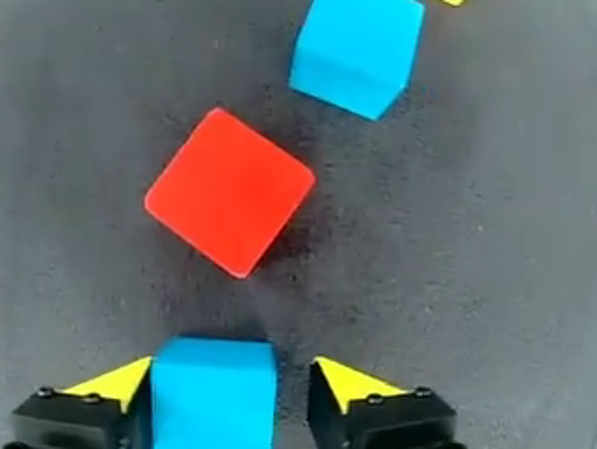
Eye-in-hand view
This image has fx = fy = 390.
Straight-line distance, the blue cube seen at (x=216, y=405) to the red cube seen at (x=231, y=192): 0.05 metres.
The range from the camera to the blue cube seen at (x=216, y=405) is 0.08 metres.
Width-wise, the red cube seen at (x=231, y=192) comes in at 0.03 metres.
